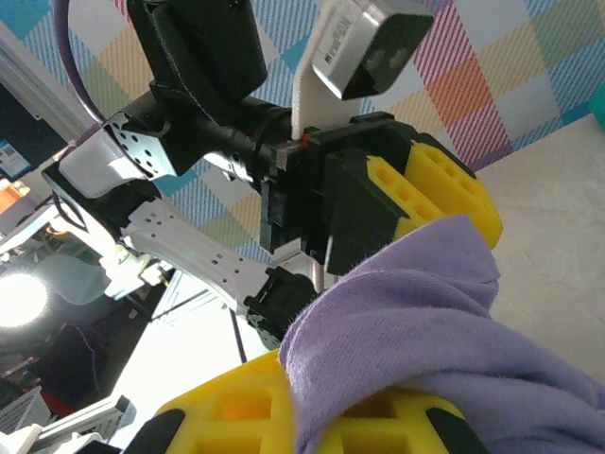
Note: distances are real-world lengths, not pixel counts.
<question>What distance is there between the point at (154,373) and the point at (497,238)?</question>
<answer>77.8 cm.</answer>
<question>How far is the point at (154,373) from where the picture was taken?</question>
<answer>77.5 cm.</answer>
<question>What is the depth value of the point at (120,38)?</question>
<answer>60.0 cm.</answer>
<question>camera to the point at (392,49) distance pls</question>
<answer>16.4 cm.</answer>
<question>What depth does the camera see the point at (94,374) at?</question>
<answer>285.0 cm.</answer>
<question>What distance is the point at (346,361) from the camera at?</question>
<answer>6.4 cm.</answer>
